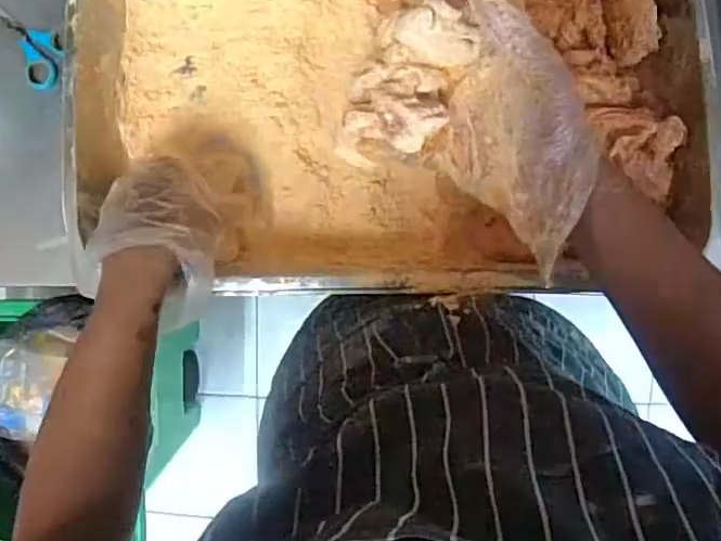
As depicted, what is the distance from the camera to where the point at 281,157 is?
581mm

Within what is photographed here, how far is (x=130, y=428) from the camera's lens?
40.1 cm

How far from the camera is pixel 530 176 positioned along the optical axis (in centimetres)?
38.7

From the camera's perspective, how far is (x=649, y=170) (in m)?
0.523

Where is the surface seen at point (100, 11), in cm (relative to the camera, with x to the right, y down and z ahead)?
(-22.0, -23.4, 52.6)

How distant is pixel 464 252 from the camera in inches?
22.15

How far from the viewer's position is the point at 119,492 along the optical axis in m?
0.382

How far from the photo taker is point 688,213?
508 mm

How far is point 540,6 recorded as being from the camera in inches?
20.87

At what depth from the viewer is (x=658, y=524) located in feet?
0.746

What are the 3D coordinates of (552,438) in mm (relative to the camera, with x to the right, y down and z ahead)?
(90, 76, 294)

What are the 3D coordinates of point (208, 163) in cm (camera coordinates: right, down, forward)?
(-12.6, -9.2, 54.9)
